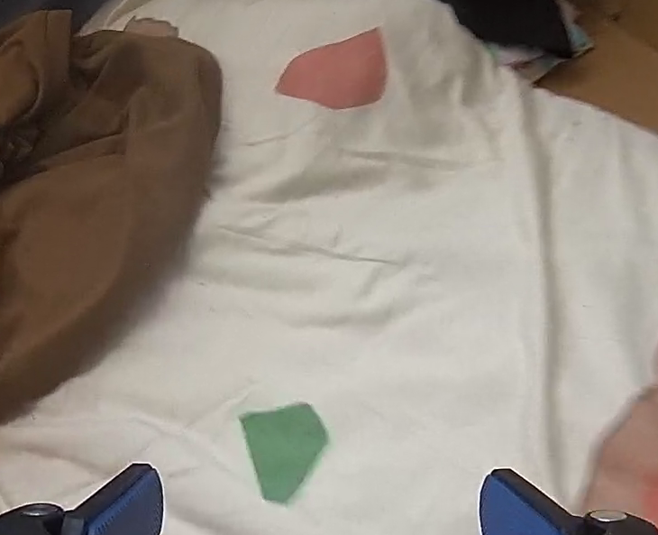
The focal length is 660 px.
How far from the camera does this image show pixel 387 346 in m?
0.353

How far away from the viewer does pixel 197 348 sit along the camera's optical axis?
36.8 centimetres

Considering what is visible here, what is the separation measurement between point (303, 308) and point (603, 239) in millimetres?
180

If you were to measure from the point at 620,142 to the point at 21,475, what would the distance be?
1.390 ft

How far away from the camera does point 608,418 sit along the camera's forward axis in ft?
1.026

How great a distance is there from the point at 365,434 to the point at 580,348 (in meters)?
0.121

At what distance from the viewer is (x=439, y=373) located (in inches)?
13.32

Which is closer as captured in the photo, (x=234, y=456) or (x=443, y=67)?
(x=234, y=456)

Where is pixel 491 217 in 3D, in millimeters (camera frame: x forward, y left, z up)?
(399, -96, 30)

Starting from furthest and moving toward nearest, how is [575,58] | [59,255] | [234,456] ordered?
[575,58] > [59,255] > [234,456]

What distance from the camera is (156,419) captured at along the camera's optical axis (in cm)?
34.4

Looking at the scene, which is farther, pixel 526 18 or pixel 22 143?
pixel 526 18

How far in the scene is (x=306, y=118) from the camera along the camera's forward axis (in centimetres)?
43.0

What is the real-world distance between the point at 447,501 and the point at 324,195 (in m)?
0.202

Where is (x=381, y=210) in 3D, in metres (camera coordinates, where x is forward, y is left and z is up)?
(0.410, -0.031, 0.034)

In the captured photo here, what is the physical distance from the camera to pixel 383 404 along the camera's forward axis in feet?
1.089

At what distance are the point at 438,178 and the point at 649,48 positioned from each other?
0.275 m

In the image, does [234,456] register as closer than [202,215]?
Yes

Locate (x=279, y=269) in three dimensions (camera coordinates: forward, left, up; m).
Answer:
(0.392, 0.028, -0.001)

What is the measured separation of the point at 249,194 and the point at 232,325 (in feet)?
0.288

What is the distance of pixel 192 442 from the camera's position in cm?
33.2

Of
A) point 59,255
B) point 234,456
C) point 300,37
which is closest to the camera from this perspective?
point 234,456

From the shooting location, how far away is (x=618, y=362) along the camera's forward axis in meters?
0.331
